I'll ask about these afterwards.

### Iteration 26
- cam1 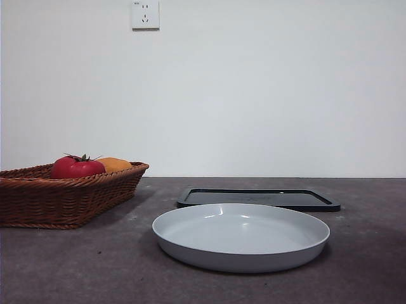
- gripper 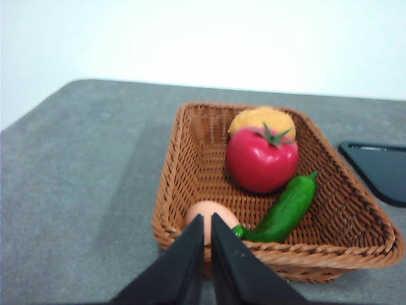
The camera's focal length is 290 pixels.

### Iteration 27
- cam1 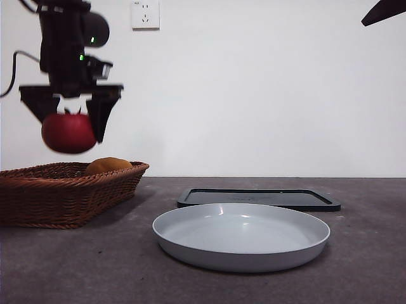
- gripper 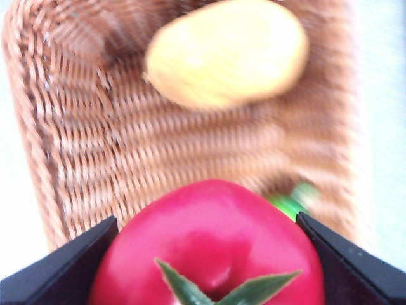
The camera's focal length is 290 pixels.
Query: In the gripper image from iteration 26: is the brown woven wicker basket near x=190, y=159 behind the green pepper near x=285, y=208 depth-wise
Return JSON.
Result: {"answer": true}
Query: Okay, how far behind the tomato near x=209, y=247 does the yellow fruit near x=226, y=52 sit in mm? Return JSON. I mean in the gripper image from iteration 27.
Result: {"answer_mm": 74}
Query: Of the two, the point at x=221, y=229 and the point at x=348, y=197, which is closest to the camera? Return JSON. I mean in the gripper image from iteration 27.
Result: {"answer": "point at x=221, y=229"}
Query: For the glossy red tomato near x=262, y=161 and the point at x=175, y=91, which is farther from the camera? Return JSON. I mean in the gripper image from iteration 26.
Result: {"answer": "point at x=175, y=91"}
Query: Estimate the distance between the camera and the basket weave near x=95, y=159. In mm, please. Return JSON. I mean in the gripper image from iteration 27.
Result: {"answer_mm": 212}
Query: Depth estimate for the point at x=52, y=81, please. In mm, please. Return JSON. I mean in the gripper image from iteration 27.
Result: {"answer_mm": 184}
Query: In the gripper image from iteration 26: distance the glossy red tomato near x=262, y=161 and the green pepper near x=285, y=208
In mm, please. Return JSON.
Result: {"answer_mm": 56}
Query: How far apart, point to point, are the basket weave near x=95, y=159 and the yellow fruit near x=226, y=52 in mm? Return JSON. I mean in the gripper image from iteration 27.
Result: {"answer_mm": 123}
